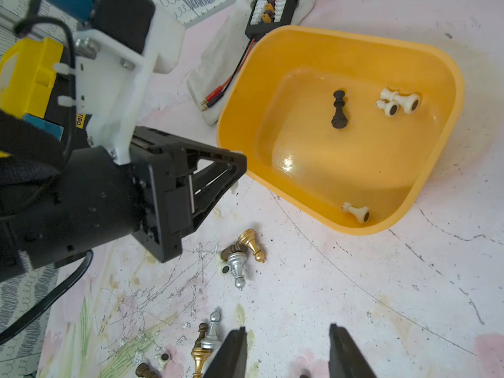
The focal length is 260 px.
the black connector board at column 275, row 3 alignment move from the tool axis: Left: 1.4 centimeters, then up: 15.0 centimeters.
lateral move to align with the silver pawn at column 211, row 342: Left: 9.1 centimeters.
sensor-to-black connector board at column 275, row 3 distance: 37.4 centimeters.
the silver pawn at column 211, row 342 depth along approach from the gripper tips: 14.9 centimeters.
